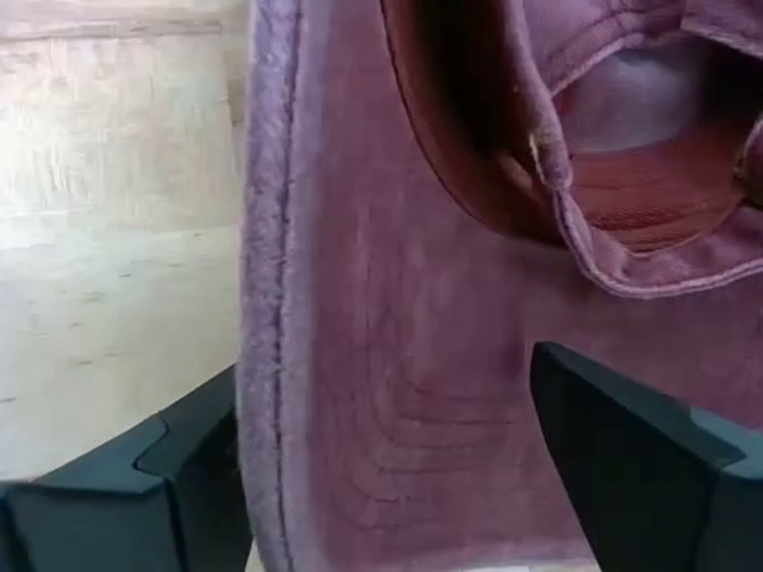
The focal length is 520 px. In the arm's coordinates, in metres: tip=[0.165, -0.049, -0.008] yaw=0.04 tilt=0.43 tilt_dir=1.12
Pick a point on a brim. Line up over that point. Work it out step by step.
Brim: pixel (406, 302)
Where the gripper would land: (418, 372)
Gap right in the image ≈ -0.006 m
Gap up in the image ≈ 0.015 m
Image right, in the arm's axes = (cos(yaw), sin(yaw)) = (cos(0.04), sin(0.04)) = (0.999, 0.040)
Image up, in the arm's axes = (-sin(yaw), cos(yaw)) = (-0.040, 0.999)
Move = gap right * image right + gap up * image up = -0.006 * (0.999, 0.040) + 0.015 * (-0.040, 0.999) = (-0.007, 0.015) m
New position = tip + move = (0.165, -0.049) + (-0.007, 0.015) = (0.158, -0.034) m
Length of the move = sqrt((-0.007)^2 + 0.015^2) = 0.017 m
Already lined up (within 0.02 m)? 0.017 < 0.02, so yes
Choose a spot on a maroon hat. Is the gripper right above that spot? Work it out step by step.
Maroon hat: pixel (539, 164)
Where the gripper would land: (418, 372)
Gap right in the image ≈ 0.014 m
Gap up in the image ≈ 0.038 m
Image right, in the arm's axes = (cos(yaw), sin(yaw)) = (cos(0.04), sin(0.04)) = (0.999, 0.040)
Image up, in the arm's axes = (-sin(yaw), cos(yaw)) = (-0.040, 0.999)
Move = gap right * image right + gap up * image up = 0.014 * (0.999, 0.040) + 0.038 * (-0.040, 0.999) = (0.012, 0.039) m
New position = tip + move = (0.165, -0.049) + (0.012, 0.039) = (0.177, -0.010) m
Length of the move = sqrt(0.012^2 + 0.039^2) = 0.041 m
Lined up (within 0.02 m)? 0.041 >= 0.02, so no
